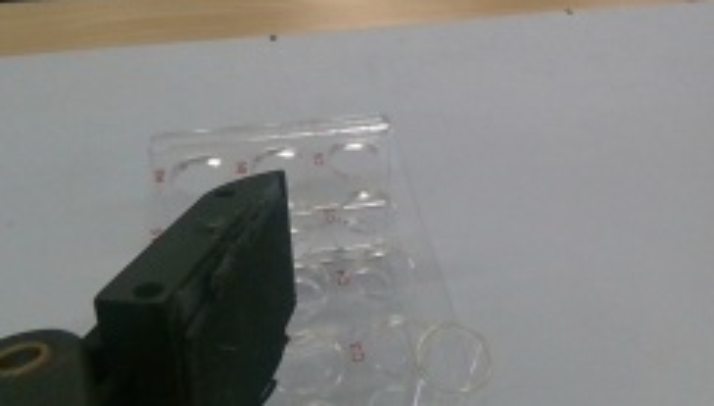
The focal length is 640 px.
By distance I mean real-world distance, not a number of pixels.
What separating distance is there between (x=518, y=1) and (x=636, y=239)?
0.256m

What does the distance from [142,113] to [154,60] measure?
4.7 centimetres

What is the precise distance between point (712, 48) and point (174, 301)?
428mm

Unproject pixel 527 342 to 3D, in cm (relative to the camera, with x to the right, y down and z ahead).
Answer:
(6.6, 5.4, 24.1)

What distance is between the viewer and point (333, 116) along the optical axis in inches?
13.45

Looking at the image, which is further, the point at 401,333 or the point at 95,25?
the point at 95,25

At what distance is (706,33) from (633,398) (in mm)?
297

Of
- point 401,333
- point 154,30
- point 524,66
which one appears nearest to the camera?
point 401,333

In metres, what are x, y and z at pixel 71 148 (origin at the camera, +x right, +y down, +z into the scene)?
(-0.132, -0.026, 0.325)

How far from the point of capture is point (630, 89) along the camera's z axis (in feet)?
1.181

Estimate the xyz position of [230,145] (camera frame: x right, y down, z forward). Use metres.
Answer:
(-0.040, -0.019, 0.216)

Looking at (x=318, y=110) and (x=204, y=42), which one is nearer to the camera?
(x=318, y=110)

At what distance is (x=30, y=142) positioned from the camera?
329 millimetres

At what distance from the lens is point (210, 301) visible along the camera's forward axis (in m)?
0.074

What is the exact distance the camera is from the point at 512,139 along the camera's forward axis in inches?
12.92

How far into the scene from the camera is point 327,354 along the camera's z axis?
16.3cm

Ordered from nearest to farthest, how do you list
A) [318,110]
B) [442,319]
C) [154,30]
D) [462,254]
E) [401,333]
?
[401,333] → [442,319] → [462,254] → [318,110] → [154,30]

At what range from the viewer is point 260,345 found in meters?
0.086

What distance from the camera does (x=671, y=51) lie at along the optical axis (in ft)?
1.277

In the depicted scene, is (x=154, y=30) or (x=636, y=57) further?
(x=154, y=30)

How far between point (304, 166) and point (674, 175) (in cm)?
20.4

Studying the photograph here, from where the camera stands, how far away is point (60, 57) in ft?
1.239

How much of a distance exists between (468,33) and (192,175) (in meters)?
0.248
